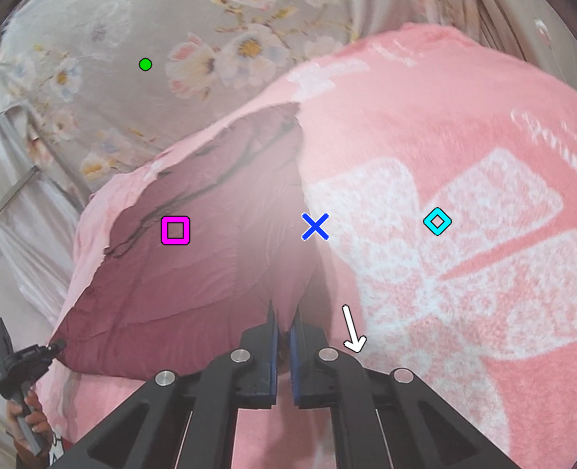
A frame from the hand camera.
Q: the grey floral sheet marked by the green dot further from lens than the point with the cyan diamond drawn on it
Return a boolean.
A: true
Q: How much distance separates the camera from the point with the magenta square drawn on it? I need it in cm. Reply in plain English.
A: It's roughly 30.9 cm from the lens.
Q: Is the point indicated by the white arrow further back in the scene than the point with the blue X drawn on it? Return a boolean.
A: false
